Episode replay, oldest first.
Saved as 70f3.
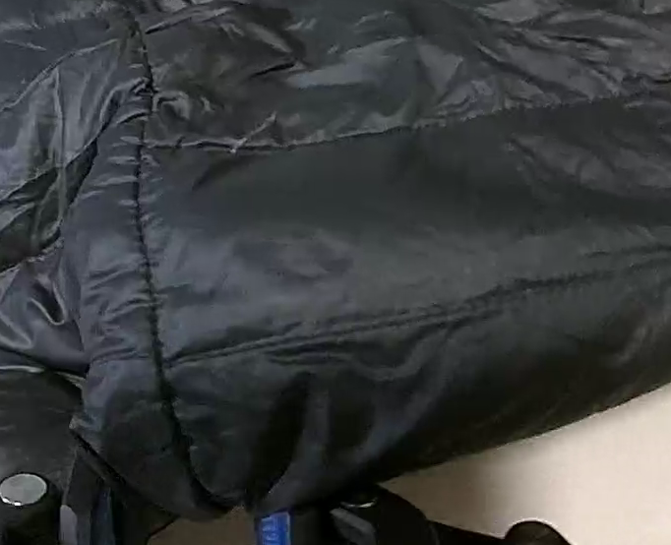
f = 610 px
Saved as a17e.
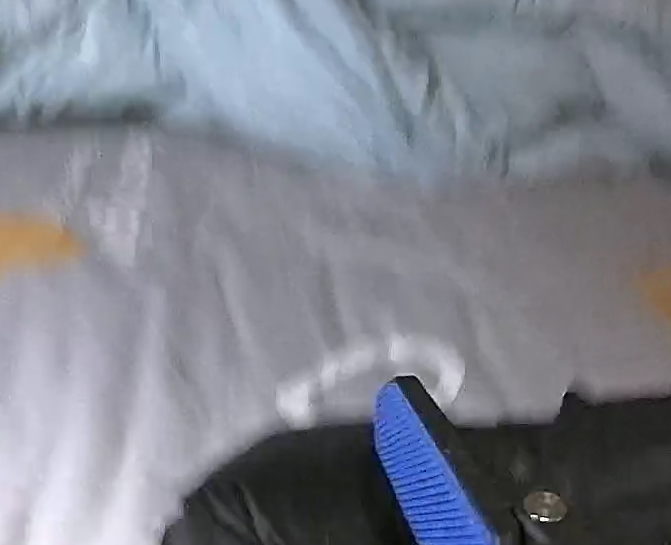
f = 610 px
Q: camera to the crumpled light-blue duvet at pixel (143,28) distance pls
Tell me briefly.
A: Estimated at 54.0 centimeters.
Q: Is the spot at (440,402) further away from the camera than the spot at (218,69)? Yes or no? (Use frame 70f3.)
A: No
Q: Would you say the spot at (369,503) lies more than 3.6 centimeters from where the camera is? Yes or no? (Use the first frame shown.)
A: Yes
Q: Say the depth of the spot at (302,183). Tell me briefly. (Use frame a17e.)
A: Around 57.1 centimeters.
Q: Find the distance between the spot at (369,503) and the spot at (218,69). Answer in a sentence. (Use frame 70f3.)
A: That's roughly 14.5 centimeters.
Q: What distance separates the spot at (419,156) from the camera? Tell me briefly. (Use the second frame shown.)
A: 56.9 centimeters, roughly.
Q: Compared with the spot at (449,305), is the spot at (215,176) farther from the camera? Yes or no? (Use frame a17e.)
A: Yes
